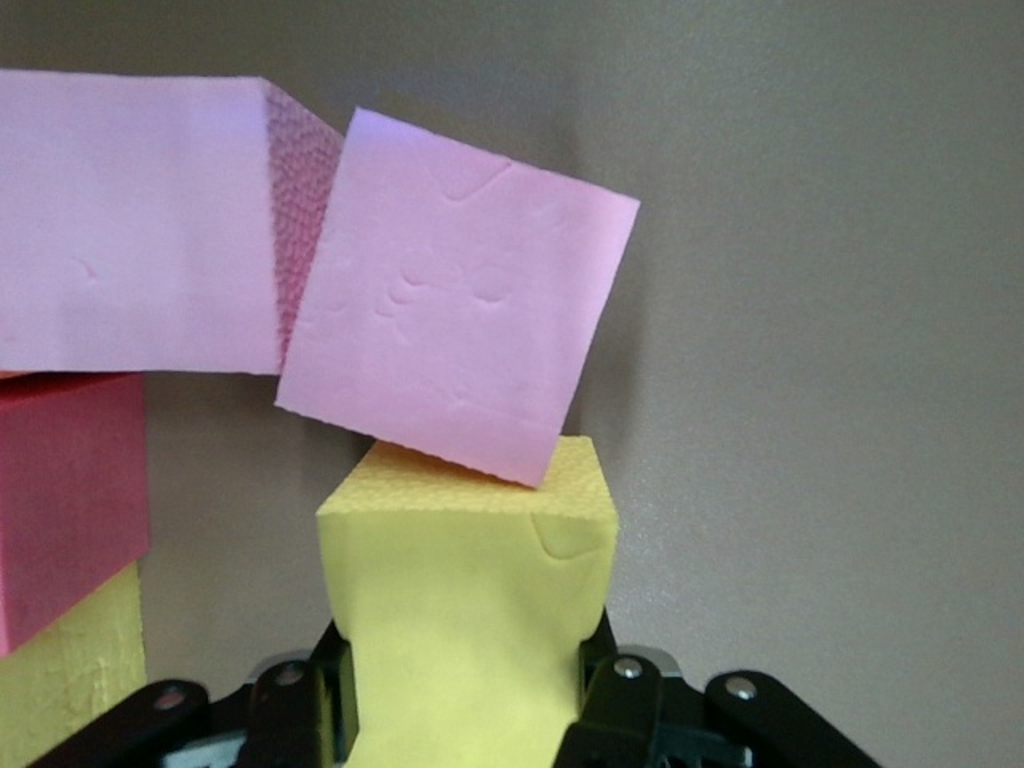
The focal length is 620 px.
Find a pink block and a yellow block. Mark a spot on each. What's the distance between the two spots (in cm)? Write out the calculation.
Pink block: at (468, 263), depth ≈ 12.5 cm
Yellow block: at (468, 576), depth ≈ 12.5 cm
Difference in the image plane ≈ 6.3 cm
Depth difference = 12.5 − 12.5 = 0.0 cm
Straight-line distance = √(difference in the image plane² + depth difference²) = √(6.3² + 0.0²) = 6.3 cm
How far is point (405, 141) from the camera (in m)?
0.123
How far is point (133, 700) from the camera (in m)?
0.106
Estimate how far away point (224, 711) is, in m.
0.111
